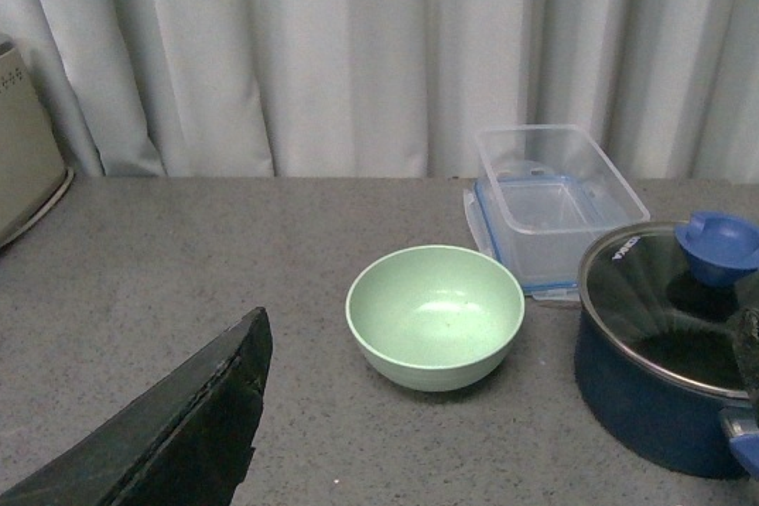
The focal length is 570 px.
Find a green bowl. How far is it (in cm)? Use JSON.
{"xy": [434, 311], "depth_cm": 48.8}
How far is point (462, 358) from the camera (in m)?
0.451
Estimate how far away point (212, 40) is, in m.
0.604
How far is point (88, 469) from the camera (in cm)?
6.4
